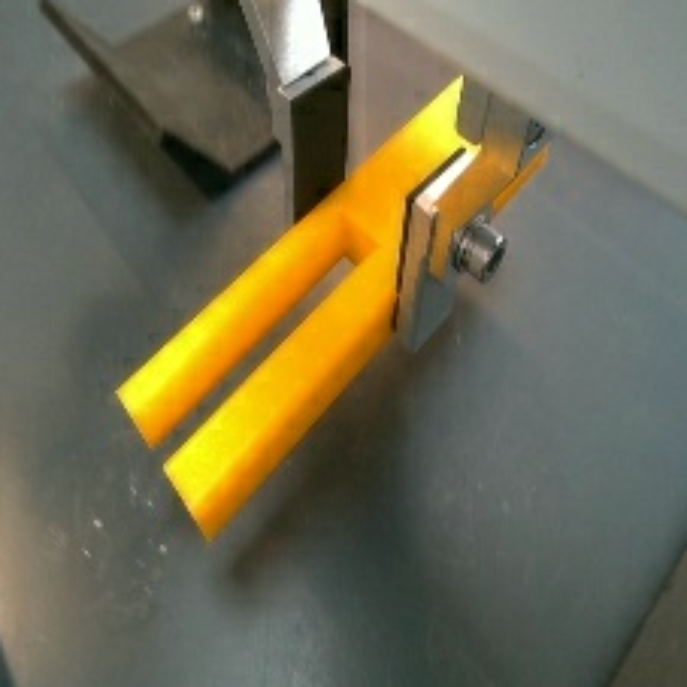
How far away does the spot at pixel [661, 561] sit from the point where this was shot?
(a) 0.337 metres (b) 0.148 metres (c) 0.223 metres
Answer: b
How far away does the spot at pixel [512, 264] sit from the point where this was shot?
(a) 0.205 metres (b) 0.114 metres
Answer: a
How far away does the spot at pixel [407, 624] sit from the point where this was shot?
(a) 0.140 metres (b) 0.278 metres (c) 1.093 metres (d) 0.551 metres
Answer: a
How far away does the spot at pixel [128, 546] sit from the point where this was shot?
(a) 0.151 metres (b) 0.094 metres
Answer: a
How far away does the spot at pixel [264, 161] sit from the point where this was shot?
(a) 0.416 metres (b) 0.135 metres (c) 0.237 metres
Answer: c
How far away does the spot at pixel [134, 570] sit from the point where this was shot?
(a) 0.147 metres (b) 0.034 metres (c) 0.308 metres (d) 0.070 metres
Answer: a
